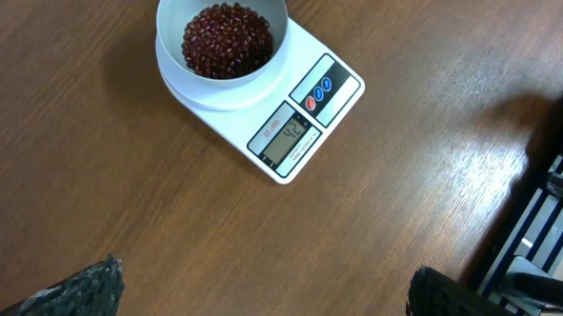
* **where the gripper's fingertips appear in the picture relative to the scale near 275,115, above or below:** below
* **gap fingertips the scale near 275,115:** 26.1 cm
